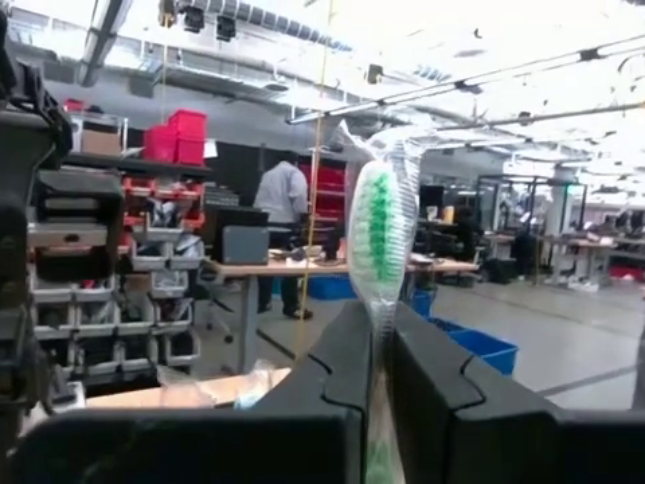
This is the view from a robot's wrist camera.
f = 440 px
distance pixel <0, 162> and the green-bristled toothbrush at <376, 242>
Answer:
50cm
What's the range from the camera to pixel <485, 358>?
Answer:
281cm
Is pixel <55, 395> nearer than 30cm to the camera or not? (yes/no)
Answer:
No
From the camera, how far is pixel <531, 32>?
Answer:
364cm
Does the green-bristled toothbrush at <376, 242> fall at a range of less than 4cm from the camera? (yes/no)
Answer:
No
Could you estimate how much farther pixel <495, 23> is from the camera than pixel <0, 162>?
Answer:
317cm
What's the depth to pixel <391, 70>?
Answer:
485cm
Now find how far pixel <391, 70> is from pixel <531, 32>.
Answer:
158cm
